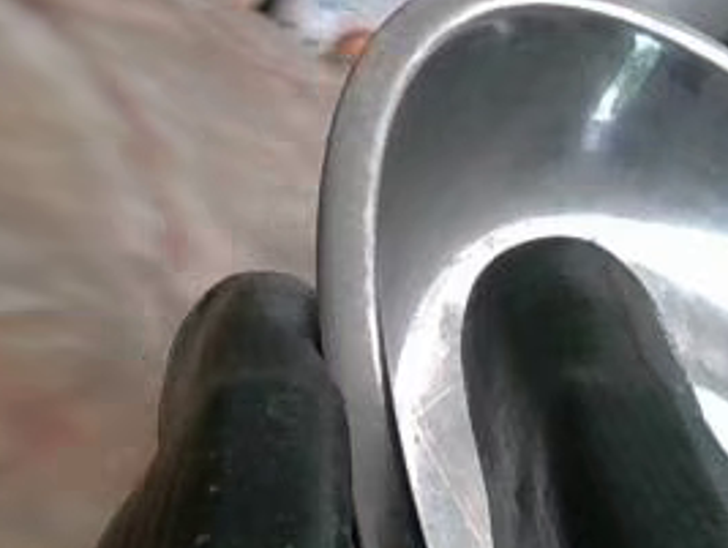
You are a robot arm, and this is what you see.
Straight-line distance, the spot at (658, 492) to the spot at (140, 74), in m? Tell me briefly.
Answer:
Around 0.551 metres.
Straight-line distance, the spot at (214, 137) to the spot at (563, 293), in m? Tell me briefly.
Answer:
Around 0.508 metres.
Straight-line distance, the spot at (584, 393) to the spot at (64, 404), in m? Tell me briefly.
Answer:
Around 0.261 metres.
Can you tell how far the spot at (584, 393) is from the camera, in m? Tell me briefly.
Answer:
0.075 metres, roughly.
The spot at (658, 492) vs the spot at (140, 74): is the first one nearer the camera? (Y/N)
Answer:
Y
